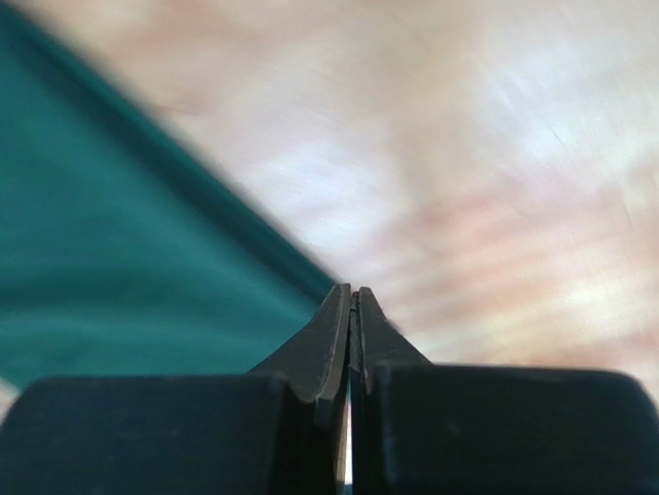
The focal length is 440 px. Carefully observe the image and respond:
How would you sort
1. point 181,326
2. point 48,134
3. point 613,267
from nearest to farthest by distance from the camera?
point 613,267 < point 48,134 < point 181,326

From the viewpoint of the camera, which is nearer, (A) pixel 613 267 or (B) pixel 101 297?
(A) pixel 613 267

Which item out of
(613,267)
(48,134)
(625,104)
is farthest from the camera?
(48,134)

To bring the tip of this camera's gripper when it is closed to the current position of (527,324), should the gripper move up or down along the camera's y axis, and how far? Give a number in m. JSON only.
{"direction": "down", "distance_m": 0.021}

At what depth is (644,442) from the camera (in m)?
0.030

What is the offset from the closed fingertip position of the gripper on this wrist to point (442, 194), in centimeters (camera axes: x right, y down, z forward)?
(4.3, -4.0, 4.1)

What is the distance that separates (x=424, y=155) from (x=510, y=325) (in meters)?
0.095

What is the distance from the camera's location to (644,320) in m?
0.196

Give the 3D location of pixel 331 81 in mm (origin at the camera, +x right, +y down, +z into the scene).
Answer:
(1, -67, 179)

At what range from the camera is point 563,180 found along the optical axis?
0.577 feet

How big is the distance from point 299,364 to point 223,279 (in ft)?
0.540

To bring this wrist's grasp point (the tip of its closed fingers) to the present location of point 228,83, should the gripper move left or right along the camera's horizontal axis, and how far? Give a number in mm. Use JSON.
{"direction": "left", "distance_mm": 49}

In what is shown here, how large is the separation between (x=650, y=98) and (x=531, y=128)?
0.041m

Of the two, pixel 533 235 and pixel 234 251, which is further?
pixel 234 251

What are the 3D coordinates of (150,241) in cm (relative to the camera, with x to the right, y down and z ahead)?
(-9.4, -0.3, 23.8)

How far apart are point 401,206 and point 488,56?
70 mm

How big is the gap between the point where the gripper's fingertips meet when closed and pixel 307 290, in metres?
0.083

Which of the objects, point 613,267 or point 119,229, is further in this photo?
point 119,229

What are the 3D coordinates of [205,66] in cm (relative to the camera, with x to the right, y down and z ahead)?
(-5.2, -7.6, 18.8)

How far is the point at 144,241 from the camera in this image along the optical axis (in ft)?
0.784

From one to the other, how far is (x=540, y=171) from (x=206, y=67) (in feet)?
0.477

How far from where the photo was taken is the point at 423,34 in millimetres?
163

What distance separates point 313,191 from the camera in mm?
204

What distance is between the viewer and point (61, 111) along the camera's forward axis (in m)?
0.214

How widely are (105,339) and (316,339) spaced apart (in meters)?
0.234

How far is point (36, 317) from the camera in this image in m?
0.287

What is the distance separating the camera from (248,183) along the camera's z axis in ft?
0.687
